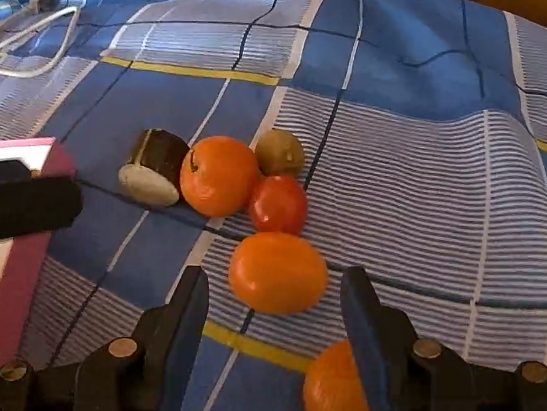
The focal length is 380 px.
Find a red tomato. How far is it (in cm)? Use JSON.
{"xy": [280, 204], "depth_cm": 16.4}
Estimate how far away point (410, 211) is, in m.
0.177
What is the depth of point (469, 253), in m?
0.157
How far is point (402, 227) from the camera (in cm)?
17.3
